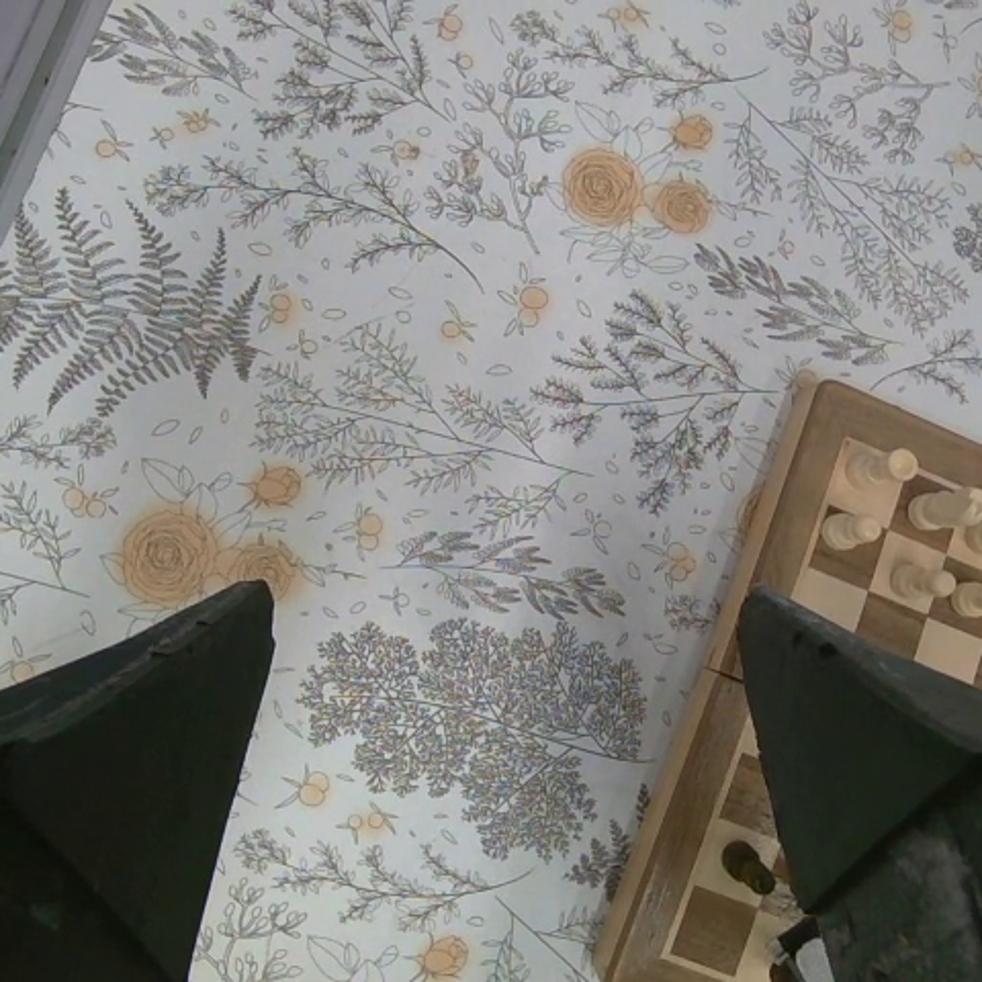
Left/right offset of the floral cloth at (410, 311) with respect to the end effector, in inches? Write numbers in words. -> Two inches left
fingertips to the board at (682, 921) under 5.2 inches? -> No
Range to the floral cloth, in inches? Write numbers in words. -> Fifteen inches
